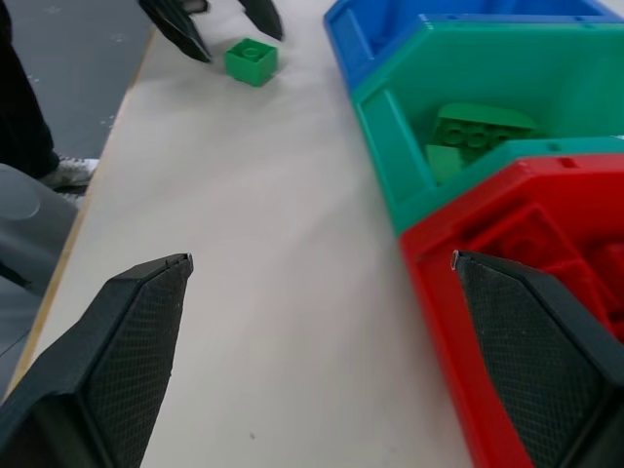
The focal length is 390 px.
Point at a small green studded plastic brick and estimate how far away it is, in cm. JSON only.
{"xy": [252, 58], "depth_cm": 30.4}
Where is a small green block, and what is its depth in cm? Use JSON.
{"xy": [445, 160], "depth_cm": 21.3}
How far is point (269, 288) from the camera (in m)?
0.203
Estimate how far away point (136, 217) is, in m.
0.229
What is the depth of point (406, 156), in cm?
20.0
